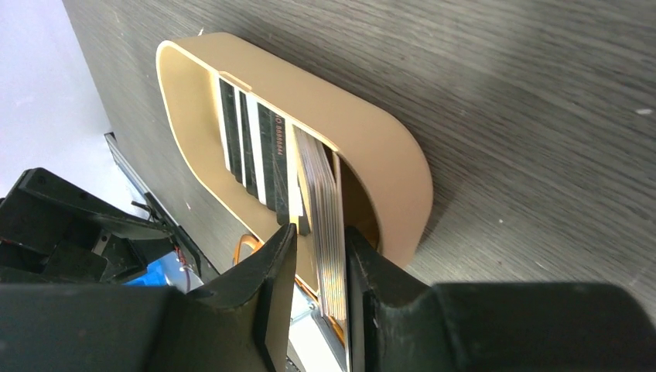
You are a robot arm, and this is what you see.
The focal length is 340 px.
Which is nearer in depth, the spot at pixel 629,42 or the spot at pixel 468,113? The spot at pixel 629,42 is in front.
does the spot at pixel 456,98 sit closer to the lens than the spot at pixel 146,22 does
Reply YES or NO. YES.
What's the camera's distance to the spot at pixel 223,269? Somewhere near 49.5 centimetres.
